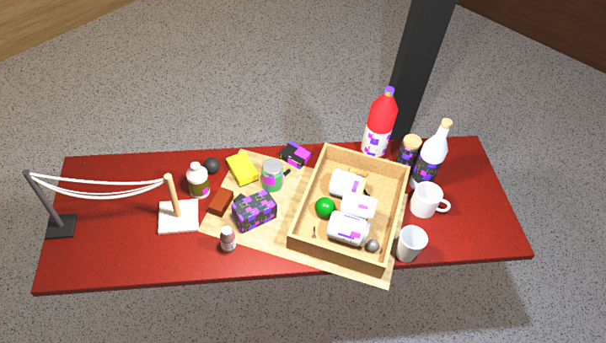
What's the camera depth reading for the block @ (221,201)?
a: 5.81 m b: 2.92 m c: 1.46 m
c
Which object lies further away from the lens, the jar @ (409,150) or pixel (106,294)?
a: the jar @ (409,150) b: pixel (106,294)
b
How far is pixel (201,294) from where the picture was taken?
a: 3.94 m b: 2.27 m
b
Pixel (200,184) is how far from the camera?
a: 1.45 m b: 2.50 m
a
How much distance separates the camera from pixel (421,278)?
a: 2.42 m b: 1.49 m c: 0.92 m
a
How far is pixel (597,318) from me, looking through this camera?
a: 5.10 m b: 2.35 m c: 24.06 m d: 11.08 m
b
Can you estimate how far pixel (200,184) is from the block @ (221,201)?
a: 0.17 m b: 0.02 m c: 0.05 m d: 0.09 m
d
